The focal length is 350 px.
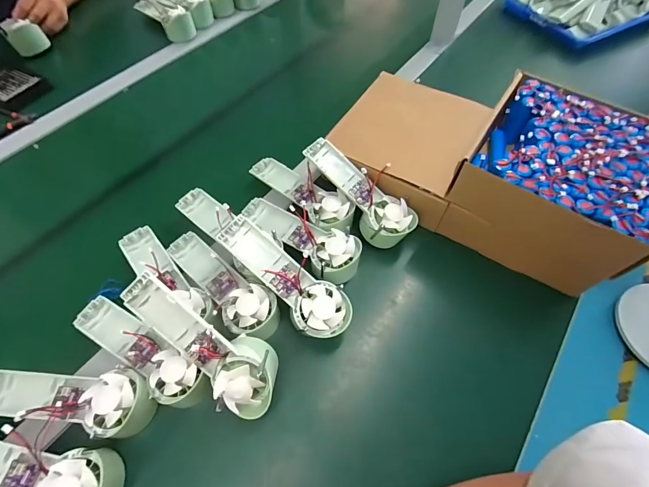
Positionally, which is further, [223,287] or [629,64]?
[629,64]

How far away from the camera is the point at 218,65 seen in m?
0.927

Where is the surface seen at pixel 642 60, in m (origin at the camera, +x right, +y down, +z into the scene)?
(0.849, -0.488, 0.930)

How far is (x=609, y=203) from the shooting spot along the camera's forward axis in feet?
1.170

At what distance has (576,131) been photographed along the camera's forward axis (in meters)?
0.415

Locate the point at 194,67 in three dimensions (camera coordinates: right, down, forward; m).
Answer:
(-0.341, -0.459, 0.910)

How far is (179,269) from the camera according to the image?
437mm

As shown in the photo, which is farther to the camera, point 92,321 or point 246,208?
point 246,208

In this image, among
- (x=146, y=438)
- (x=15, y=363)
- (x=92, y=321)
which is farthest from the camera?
(x=15, y=363)

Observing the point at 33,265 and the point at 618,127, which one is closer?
the point at 618,127

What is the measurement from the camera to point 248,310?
38.6cm

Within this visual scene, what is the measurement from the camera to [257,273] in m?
0.395

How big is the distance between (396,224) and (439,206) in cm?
7.6

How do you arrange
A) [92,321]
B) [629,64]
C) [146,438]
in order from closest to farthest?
[146,438] → [92,321] → [629,64]

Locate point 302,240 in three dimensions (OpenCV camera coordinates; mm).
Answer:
(-28, -3, 455)

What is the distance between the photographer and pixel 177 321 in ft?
1.131

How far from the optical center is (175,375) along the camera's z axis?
35.1 centimetres

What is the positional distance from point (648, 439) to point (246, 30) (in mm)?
1039

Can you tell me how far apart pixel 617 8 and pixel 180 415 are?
120.6cm

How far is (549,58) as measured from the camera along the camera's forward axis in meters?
0.771

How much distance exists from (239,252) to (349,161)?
0.640 feet

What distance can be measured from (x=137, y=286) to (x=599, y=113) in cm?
56.7

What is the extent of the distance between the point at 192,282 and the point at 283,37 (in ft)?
2.850
